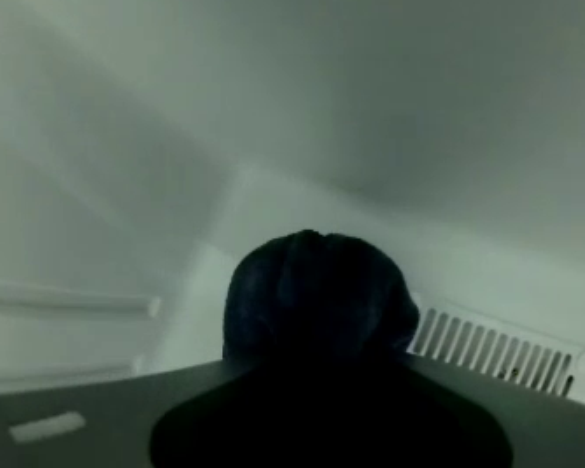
Q: Work out how far the surface at (209, 249) is from the surface at (126, 156). Answer in inches. Answer in JSON.
A: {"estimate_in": 2.7}
Q: From this vantage point, how far off is the surface at (401, 149)? Answer in inches. Answer in JSON.
A: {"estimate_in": 3.2}
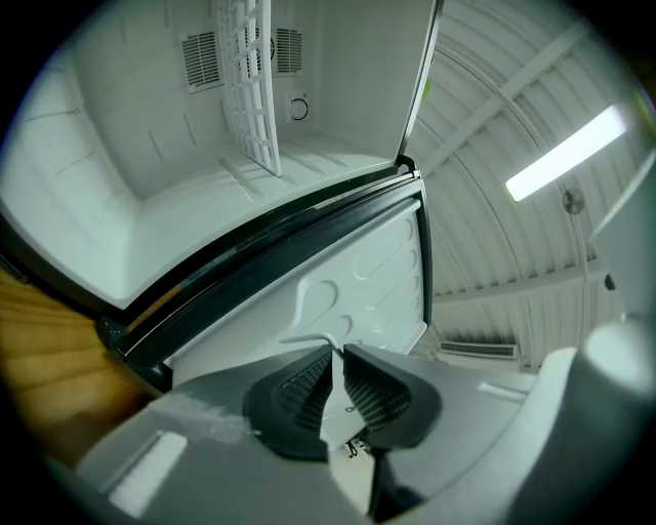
Q: Work out how far the surface at (437, 252) is from the surface at (211, 144). Answer in inches. Answer in JSON.
A: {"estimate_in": 98.2}
Q: From this vantage point, how far off is the surface at (308, 236)? Answer in inches. Answer in JSON.
A: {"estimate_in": 5.4}
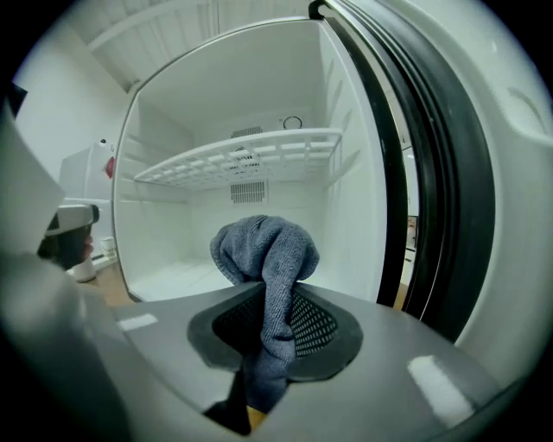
Q: Work out how far the surface at (257, 211) is from the surface at (190, 135). Answer in inches. Answer in JSON.
A: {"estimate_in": 12.3}
Q: From this vantage point, how far off is the surface at (193, 219)? Answer in inches. Answer in JSON.
A: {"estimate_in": 13.4}
